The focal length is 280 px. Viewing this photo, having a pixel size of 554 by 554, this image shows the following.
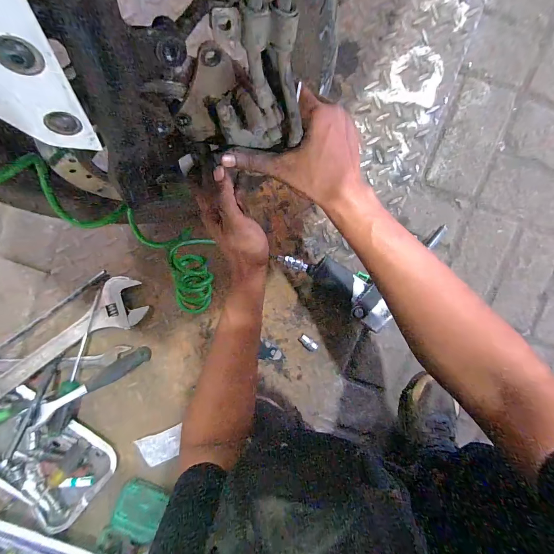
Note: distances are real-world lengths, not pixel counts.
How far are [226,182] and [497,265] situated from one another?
586 mm

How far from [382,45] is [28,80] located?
23.02 inches

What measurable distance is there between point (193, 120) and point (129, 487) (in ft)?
2.351

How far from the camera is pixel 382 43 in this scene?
20.66 inches

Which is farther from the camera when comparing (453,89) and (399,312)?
(453,89)

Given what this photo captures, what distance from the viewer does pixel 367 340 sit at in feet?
1.964

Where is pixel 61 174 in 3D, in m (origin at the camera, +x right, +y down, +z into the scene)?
(-0.229, -0.109, 0.303)

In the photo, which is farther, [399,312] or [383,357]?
[383,357]

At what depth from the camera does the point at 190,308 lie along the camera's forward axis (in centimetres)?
50.1

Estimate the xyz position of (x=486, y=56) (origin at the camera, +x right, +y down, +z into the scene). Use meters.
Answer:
(0.387, -0.408, 0.526)

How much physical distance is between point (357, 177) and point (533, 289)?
548 mm

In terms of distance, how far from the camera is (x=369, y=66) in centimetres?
53.2

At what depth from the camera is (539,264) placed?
23.19 inches

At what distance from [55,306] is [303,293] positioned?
49.0 centimetres

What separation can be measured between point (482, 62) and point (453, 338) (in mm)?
561

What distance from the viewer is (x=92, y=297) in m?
0.562

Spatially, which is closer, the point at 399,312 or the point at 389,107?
the point at 399,312

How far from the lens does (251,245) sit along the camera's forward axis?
0.302 meters

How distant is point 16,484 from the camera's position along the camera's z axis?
57.2 centimetres

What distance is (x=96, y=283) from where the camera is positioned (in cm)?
56.1

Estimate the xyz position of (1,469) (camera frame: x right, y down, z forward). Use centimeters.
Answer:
(-54.9, 38.2, 56.6)
